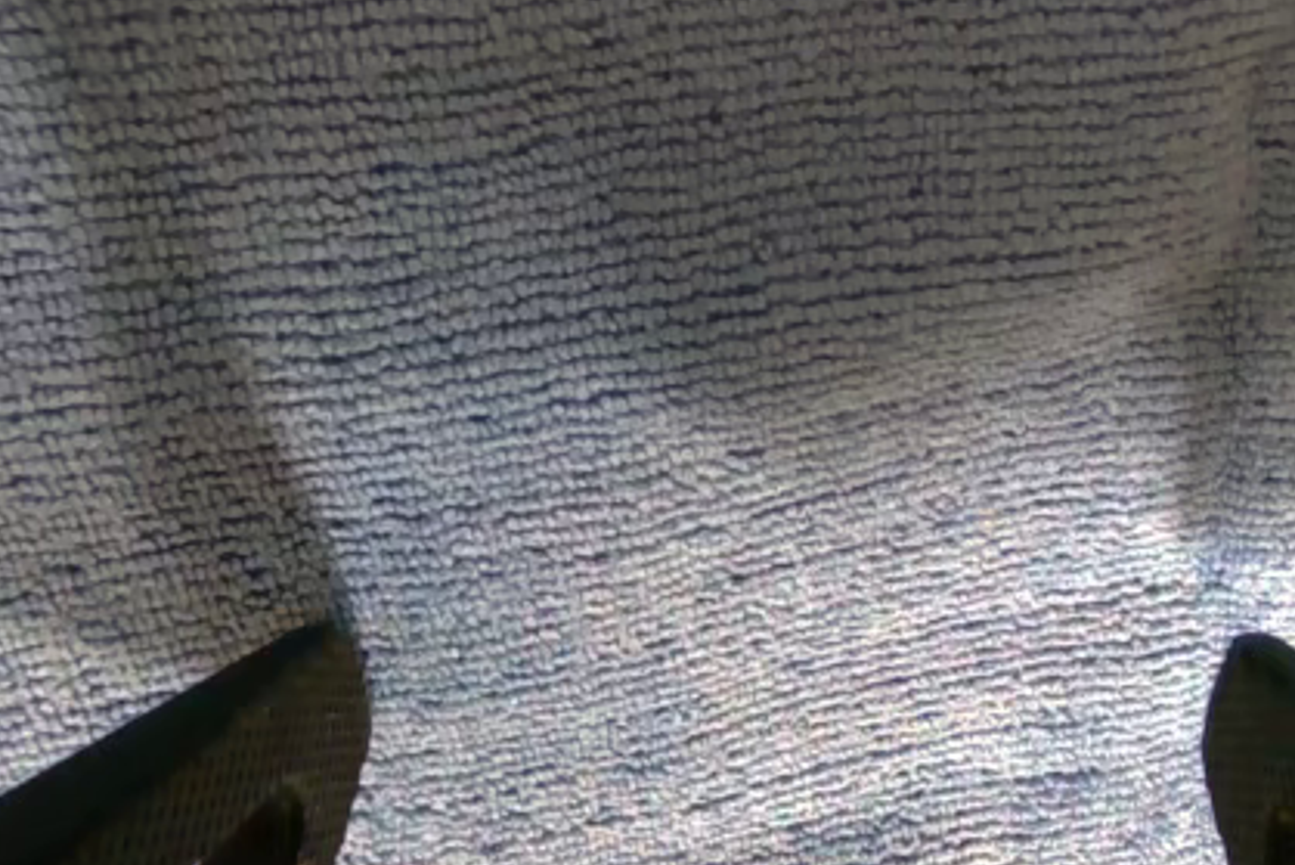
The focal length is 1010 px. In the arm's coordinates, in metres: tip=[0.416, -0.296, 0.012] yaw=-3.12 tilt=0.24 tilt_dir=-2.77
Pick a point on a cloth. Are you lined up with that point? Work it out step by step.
Cloth: at (841, 246)
Where the gripper would land: (735, 584)
Gap right in the picture ≈ 0.010 m
Gap up in the picture ≈ 0.038 m
Picture right, in the arm's axes = (cos(yaw), sin(yaw)) = (cos(-3.12), sin(-3.12)) = (-1.000, -0.022)
Picture up, in the arm's axes = (-sin(yaw), cos(yaw)) = (0.022, -1.000)
Move = gap right × picture right + gap up × picture up = 0.010 × (-1.000, -0.022) + 0.038 × (0.022, -1.000) = (-0.009, -0.038) m
Goal = tip + move = (0.416, -0.296) + (-0.009, -0.038) = (0.407, -0.334) m
Length of the move = √((-0.009)² + (-0.038)²) = 0.039 m
Lined up (within 0.02 m)? 0.039 ≥ 0.02, so no
